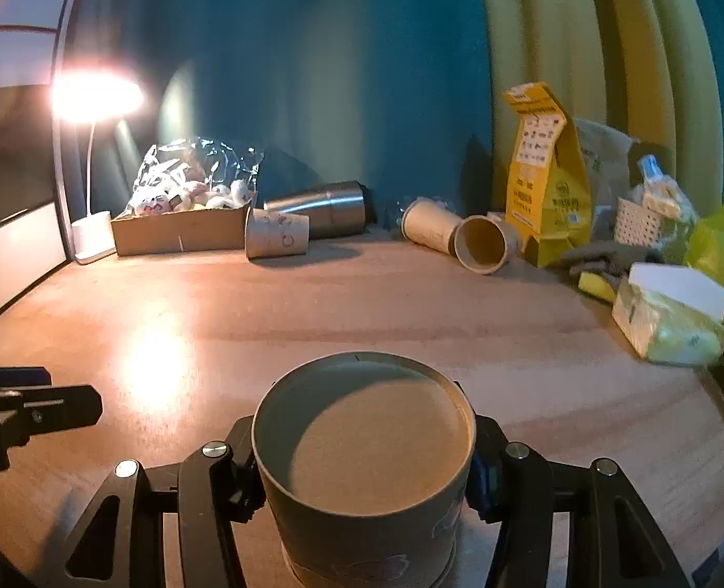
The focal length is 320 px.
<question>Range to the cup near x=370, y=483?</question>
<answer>6.0 cm</answer>
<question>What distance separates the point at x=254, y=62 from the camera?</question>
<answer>42.8 cm</answer>
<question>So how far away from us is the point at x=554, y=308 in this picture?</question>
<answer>30.3 cm</answer>
